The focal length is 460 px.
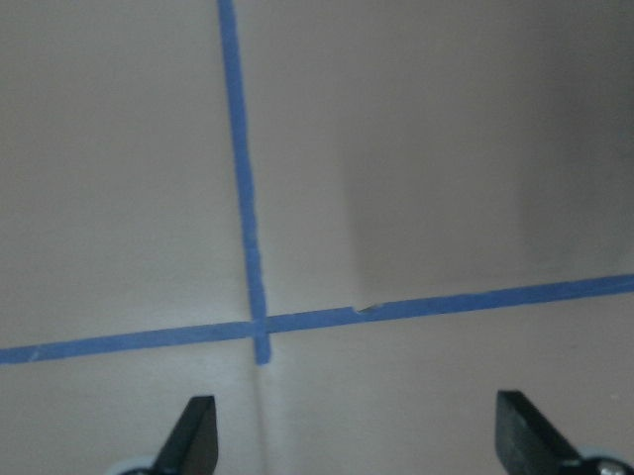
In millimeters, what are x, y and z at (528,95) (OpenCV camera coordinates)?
(114, -77, 253)

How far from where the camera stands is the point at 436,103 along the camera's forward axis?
25.7 centimetres

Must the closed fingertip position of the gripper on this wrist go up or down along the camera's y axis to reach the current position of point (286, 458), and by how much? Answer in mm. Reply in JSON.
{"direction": "down", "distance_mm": 71}

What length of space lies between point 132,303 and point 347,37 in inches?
7.85

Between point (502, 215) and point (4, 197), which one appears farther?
point (4, 197)

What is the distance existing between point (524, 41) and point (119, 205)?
0.819ft

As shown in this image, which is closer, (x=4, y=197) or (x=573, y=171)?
(x=573, y=171)

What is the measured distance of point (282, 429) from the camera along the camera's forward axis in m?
0.267

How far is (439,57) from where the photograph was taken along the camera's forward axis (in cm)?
25.6

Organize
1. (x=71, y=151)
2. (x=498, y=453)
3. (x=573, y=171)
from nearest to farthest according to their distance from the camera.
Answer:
(x=498, y=453), (x=573, y=171), (x=71, y=151)

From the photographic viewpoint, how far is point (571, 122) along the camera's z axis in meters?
0.252

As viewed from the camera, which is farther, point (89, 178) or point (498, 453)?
point (89, 178)

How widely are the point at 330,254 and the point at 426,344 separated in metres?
0.075

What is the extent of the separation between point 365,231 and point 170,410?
156 millimetres

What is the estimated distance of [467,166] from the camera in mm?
256

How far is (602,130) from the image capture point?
0.822 feet

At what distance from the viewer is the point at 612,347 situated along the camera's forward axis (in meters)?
0.253

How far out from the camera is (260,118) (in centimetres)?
26.4

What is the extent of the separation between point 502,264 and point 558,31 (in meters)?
0.132

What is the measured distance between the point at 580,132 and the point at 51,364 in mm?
336

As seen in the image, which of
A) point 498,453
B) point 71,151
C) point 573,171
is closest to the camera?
point 498,453

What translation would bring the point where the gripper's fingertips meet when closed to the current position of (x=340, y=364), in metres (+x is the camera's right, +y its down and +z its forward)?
(-0.001, 0.015, 0.104)

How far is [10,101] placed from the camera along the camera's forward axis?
275 millimetres

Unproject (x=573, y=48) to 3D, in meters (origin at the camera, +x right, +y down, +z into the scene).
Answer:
(0.138, -0.102, 0.251)

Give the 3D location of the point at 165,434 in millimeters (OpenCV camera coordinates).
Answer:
(-93, 120, 272)

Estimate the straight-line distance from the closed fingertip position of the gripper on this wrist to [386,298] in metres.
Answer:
0.107

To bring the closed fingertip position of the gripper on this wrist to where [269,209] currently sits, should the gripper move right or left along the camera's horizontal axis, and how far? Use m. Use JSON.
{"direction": "left", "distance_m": 0.041}
